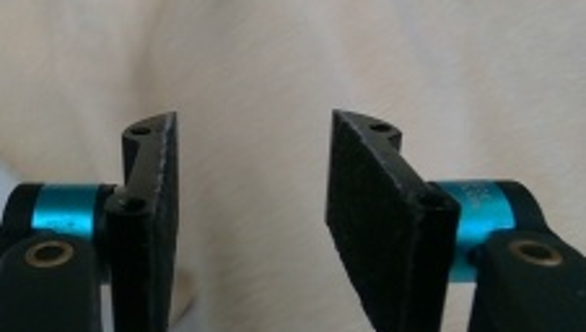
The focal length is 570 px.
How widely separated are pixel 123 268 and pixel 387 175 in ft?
0.135

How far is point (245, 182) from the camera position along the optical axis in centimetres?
19.0

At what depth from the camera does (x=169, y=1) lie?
224 mm

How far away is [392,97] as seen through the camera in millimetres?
228

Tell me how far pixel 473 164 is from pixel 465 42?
58mm

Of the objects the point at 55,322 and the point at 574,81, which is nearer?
the point at 55,322

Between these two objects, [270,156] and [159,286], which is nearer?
[159,286]

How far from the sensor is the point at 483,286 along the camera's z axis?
2.92 inches

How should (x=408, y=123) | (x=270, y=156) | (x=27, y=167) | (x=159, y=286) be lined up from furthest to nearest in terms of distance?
(x=408, y=123) → (x=270, y=156) → (x=27, y=167) → (x=159, y=286)

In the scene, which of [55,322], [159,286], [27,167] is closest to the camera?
[55,322]

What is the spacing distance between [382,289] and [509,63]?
0.608ft

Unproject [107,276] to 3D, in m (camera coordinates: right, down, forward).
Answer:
(-0.026, 0.016, 0.077)

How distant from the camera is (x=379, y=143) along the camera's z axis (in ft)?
0.323

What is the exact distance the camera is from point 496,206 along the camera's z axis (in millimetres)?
84

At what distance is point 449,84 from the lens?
23.7cm

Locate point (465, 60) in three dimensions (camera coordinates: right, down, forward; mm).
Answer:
(69, -43, 244)

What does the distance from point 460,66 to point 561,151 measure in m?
0.049

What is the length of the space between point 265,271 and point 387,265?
0.096 meters

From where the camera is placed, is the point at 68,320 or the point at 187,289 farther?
the point at 187,289

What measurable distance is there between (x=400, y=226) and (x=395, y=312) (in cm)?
1.2

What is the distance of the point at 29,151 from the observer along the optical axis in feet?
0.570

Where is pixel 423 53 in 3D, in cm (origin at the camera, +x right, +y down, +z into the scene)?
(5.2, -4.7, 24.1)

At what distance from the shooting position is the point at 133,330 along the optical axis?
0.078 meters
